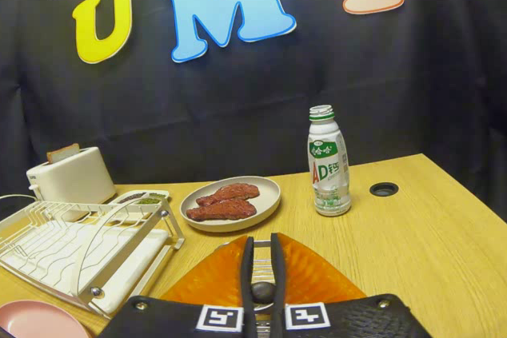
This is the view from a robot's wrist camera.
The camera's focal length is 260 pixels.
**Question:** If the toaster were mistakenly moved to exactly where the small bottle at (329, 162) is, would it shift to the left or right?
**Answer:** right

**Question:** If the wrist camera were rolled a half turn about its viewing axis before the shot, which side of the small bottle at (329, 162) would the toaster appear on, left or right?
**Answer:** right

